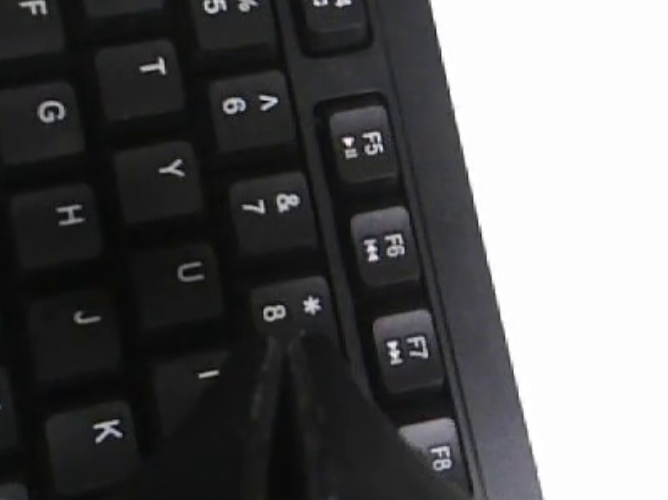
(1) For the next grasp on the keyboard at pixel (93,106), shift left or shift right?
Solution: left
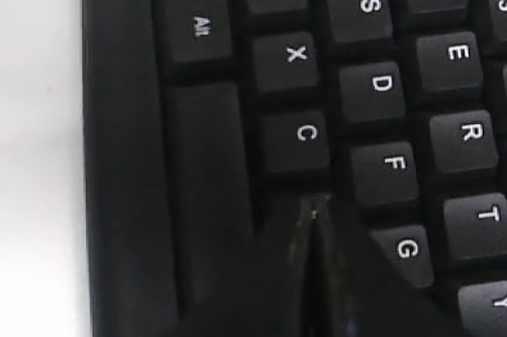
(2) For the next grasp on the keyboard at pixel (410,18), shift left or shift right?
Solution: right
